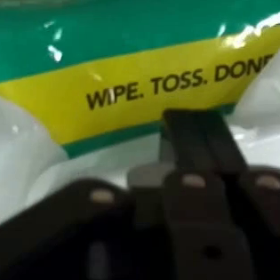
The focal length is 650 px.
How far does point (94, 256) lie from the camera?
0.387 feet

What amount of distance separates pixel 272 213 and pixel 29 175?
7.8cm

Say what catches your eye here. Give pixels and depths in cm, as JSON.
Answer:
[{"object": "green wipes pack", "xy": [124, 62], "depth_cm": 18.2}]

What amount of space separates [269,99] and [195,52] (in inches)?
0.97

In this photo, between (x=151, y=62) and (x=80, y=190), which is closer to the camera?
(x=80, y=190)

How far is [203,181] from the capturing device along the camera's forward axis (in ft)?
0.425

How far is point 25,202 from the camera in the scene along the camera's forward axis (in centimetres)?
17.8

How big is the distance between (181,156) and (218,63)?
56 millimetres

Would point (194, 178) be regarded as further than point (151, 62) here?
No

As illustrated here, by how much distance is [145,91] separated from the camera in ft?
0.611

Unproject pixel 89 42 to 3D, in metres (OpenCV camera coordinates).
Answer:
(-0.014, -0.027, 0.177)

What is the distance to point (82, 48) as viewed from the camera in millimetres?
177

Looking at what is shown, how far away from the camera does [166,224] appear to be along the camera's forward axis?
0.358 feet

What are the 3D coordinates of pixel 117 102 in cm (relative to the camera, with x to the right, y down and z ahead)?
(-0.6, -1.1, 18.4)

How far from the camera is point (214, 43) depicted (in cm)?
19.0

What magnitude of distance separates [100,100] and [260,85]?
46 millimetres

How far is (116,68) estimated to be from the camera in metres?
0.182
